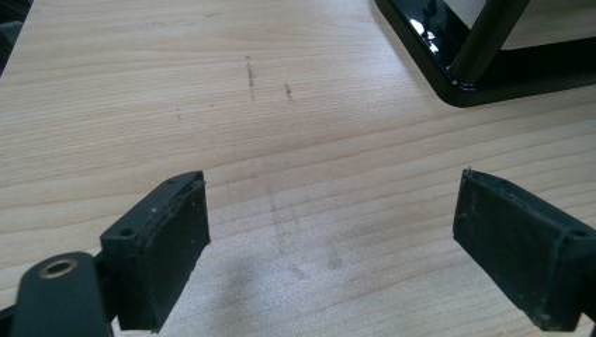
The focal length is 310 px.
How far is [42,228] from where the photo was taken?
0.131 meters

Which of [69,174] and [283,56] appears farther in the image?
[283,56]

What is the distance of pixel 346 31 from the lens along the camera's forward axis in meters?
0.212

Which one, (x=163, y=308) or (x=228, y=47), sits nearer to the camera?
(x=163, y=308)

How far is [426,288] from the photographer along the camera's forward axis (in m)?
0.119

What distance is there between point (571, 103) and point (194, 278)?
0.223m

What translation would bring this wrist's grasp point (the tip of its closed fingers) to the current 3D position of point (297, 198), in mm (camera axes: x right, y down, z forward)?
(-10, 7, 28)

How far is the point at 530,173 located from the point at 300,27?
0.166 metres

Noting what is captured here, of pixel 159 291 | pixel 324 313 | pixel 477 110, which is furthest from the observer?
pixel 477 110

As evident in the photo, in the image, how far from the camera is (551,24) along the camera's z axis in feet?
0.713

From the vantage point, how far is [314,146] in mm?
156

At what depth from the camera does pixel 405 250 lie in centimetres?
12.7

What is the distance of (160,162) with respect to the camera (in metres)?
0.150

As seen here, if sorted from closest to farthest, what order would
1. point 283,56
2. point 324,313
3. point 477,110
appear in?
point 324,313 → point 477,110 → point 283,56

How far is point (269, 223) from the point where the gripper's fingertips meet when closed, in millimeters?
35

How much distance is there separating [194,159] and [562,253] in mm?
140

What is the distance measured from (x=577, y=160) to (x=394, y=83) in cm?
10.0

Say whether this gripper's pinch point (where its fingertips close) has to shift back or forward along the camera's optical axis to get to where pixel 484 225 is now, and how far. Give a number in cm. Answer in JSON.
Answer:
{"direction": "back", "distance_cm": 4.1}

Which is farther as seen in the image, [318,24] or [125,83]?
[318,24]

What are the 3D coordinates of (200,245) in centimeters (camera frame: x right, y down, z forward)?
(-2.9, 2.3, 9.2)

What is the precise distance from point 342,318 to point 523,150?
127 mm

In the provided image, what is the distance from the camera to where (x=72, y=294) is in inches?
2.12

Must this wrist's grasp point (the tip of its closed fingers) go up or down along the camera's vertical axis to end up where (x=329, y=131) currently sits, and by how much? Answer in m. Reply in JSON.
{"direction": "up", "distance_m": 0.026}

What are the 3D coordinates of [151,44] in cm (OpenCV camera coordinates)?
(-9.7, -8.3, 20.3)

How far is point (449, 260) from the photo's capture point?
12.5cm

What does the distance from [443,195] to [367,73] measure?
0.291ft

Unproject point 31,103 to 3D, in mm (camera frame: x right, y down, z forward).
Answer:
(-151, -37, 171)
